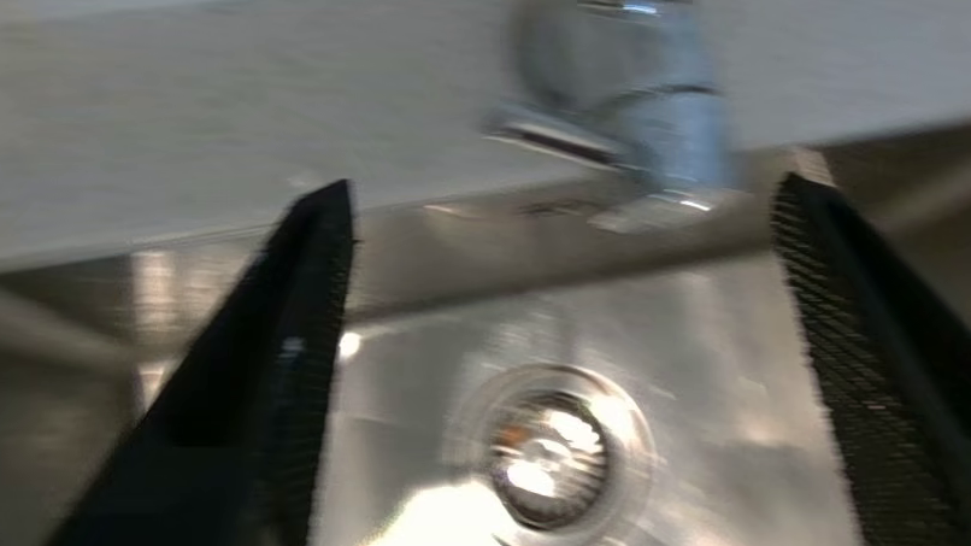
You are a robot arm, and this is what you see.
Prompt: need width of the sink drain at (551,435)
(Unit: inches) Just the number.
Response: 4.4

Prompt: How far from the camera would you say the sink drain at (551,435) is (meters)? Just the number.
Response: 0.523

